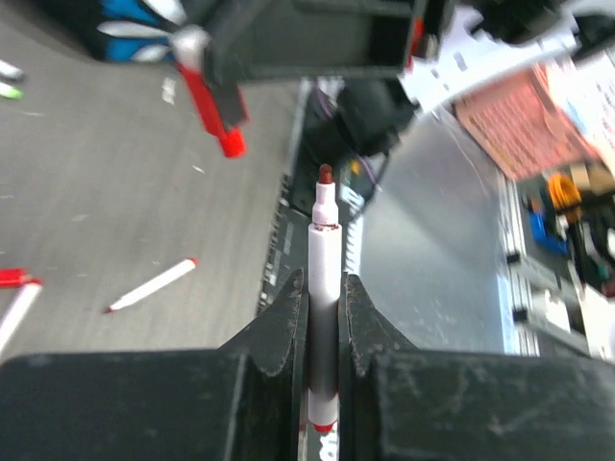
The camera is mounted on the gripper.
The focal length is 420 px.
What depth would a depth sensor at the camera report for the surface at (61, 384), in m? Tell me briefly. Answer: Somewhere near 0.034 m.
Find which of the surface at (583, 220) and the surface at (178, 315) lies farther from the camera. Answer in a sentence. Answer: The surface at (583, 220) is farther.
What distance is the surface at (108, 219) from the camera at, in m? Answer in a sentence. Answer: The camera is 0.361 m from the surface at (108, 219).
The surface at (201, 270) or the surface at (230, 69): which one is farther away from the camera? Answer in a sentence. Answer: The surface at (201, 270) is farther.
